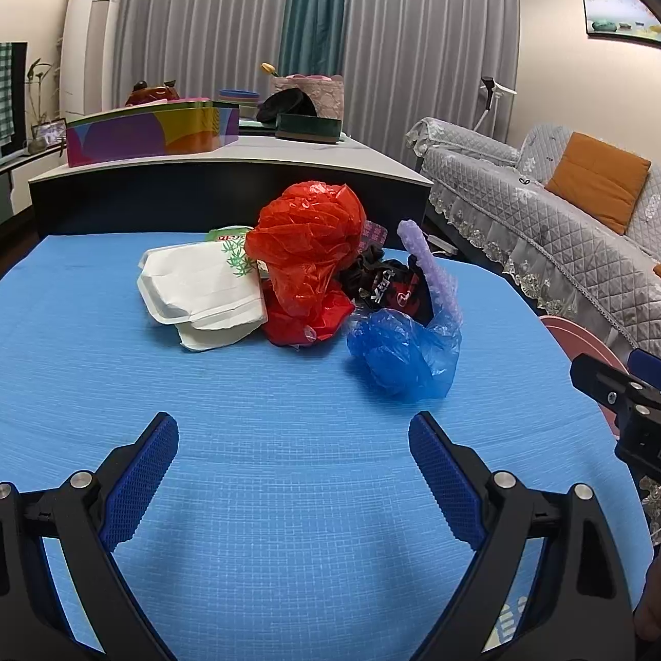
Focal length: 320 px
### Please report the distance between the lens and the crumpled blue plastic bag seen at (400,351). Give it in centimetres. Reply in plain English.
Seen from the camera, the crumpled blue plastic bag seen at (400,351) lies at a depth of 17.9 cm.

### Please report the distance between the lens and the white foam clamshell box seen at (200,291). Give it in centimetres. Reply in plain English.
Seen from the camera, the white foam clamshell box seen at (200,291) lies at a depth of 22.3 cm.

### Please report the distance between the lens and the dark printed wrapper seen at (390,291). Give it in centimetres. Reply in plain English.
Seen from the camera, the dark printed wrapper seen at (390,291) lies at a depth of 25.5 cm.

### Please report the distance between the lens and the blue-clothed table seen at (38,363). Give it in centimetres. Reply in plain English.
Seen from the camera, the blue-clothed table seen at (38,363) lies at a depth of 19.0 cm.

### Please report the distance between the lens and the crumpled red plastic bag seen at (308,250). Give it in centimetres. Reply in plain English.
Seen from the camera, the crumpled red plastic bag seen at (308,250) lies at a depth of 19.9 cm.

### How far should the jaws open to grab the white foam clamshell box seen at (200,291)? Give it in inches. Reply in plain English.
The white foam clamshell box seen at (200,291) is roughly 3.5 in across.

